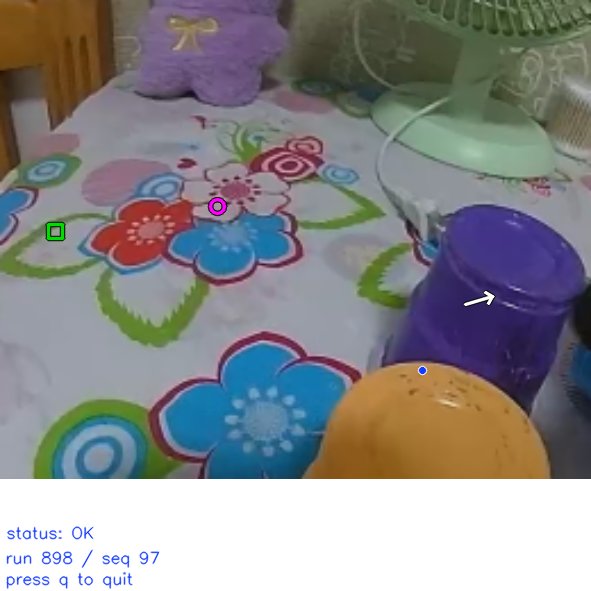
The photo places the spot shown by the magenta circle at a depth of 12.9 in.
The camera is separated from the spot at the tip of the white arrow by 6.4 in.
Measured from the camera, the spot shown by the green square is 11.7 in away.
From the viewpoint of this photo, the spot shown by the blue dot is 4.8 in away.
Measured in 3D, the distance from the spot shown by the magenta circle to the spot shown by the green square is 3.9 in.
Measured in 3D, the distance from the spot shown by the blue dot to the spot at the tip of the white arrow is 2.1 in.
